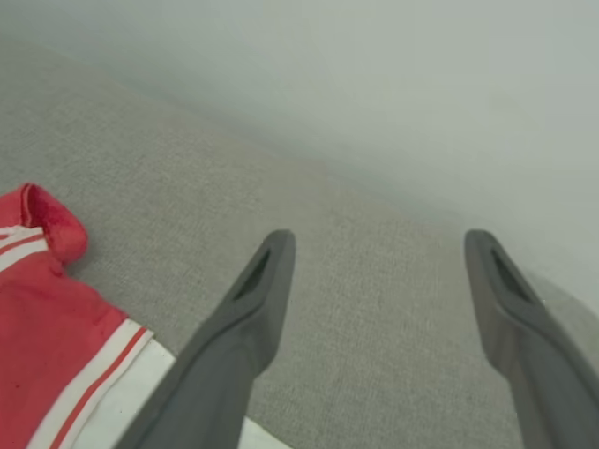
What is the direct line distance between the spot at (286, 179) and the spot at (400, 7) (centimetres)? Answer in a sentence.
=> The Euclidean distance from the spot at (286, 179) to the spot at (400, 7) measures 21.6 centimetres.
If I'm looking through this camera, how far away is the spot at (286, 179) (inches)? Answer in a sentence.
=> Looking through the camera, the spot at (286, 179) is about 15.2 inches away.
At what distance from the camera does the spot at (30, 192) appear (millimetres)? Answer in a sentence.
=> The distance from the camera to the spot at (30, 192) is 280 millimetres.
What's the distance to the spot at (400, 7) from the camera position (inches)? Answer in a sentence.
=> In this image, the depth of the spot at (400, 7) is roughly 16.5 inches.
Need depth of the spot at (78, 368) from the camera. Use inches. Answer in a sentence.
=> Measured from the camera, the spot at (78, 368) is 8.9 inches away.
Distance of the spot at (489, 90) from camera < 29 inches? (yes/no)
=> yes
